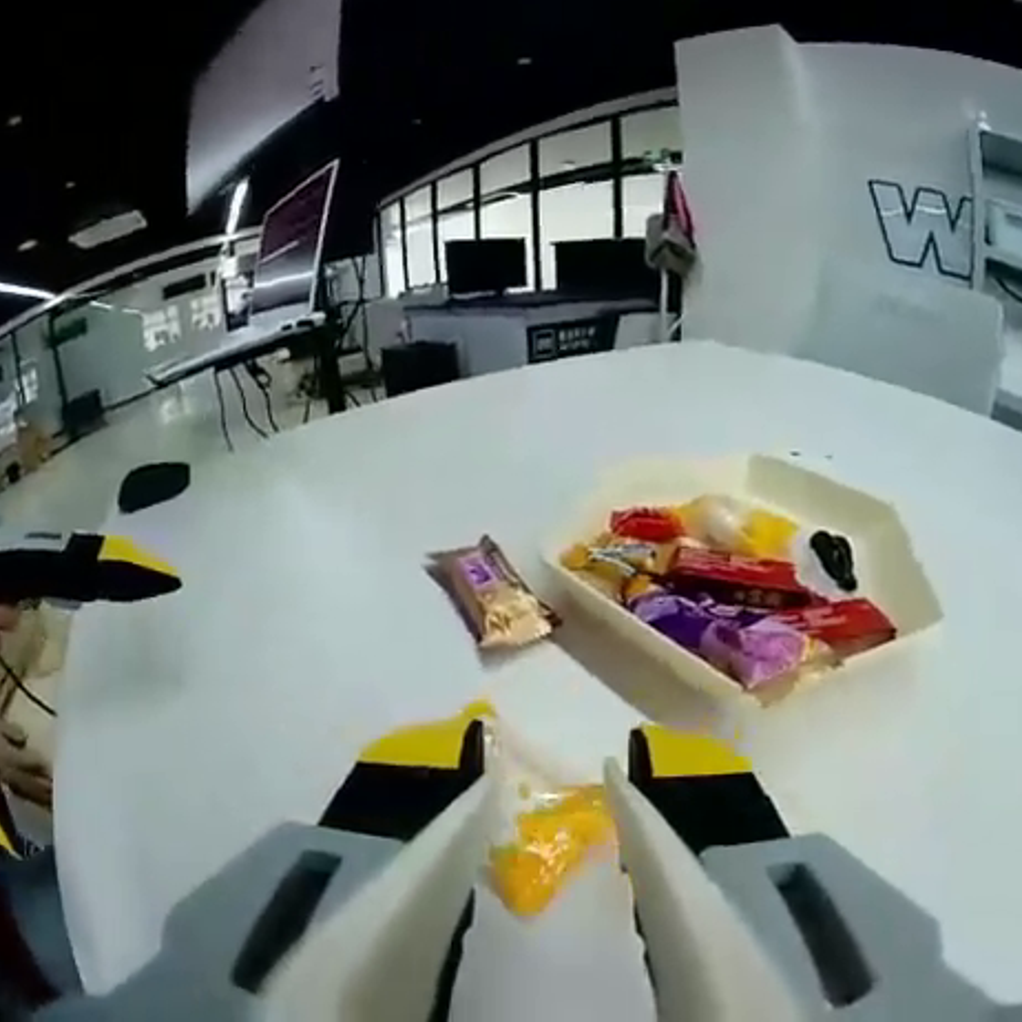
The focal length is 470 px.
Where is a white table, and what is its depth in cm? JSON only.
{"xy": [257, 622], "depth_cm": 21.8}
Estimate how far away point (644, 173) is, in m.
2.680
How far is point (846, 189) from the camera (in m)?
1.521
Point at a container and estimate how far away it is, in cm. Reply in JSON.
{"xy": [877, 540], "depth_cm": 23.2}
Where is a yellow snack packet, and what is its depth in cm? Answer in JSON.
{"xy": [545, 841], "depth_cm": 11.9}
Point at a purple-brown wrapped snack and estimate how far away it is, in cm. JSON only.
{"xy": [487, 591], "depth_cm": 21.8}
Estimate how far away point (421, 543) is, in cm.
28.8
